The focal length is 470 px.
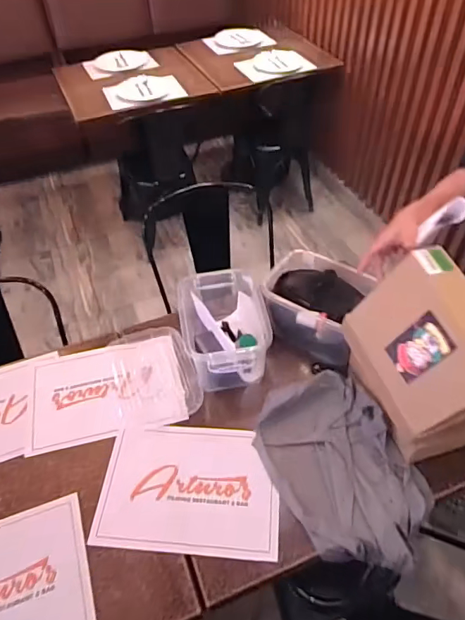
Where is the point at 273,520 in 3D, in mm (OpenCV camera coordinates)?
(76, 390, 862)

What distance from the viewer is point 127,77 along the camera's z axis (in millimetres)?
2073

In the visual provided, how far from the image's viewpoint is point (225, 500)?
35.07 inches

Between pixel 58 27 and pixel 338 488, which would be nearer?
pixel 338 488

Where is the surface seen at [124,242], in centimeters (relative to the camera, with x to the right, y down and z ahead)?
(-53.3, -33.5, 229.1)

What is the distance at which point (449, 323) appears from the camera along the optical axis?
73.7 centimetres

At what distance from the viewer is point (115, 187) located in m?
2.489

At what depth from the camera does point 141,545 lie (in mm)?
841

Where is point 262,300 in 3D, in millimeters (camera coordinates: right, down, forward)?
(69, -22, 1077)

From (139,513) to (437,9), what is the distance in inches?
73.72

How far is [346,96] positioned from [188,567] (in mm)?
2122

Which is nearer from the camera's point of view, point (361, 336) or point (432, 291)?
point (432, 291)

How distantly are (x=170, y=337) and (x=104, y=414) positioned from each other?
247mm

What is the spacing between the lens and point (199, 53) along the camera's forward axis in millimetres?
2234

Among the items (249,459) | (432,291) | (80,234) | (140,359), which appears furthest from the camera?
(80,234)

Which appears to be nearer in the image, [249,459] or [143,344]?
[249,459]

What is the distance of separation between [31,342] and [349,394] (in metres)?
1.418

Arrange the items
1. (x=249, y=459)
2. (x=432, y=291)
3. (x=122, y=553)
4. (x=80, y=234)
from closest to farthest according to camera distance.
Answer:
(x=432, y=291), (x=122, y=553), (x=249, y=459), (x=80, y=234)

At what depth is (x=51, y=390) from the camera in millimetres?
1042

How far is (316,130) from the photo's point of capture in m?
2.398

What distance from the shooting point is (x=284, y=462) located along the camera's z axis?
0.921 metres

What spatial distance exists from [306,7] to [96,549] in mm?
2466

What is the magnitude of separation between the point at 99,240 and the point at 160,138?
24.47 inches
